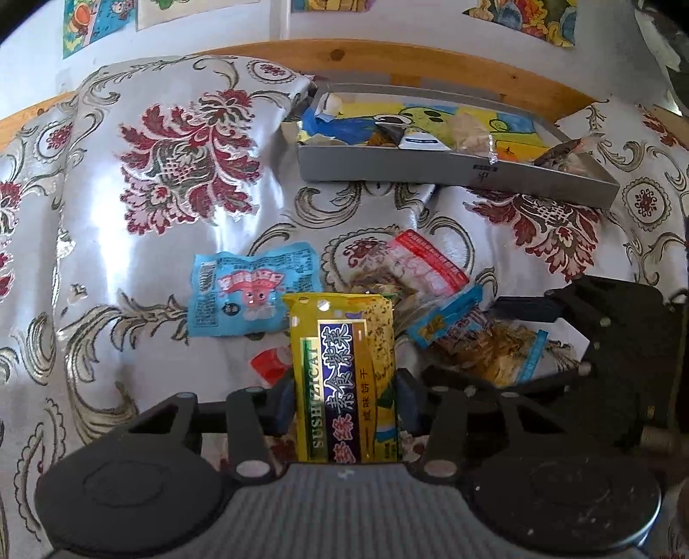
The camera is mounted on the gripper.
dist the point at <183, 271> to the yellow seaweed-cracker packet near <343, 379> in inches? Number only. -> 5.7
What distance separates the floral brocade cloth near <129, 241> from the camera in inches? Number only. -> 7.6
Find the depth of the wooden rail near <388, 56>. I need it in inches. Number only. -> 14.9
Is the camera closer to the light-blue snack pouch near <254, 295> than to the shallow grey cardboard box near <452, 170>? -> yep
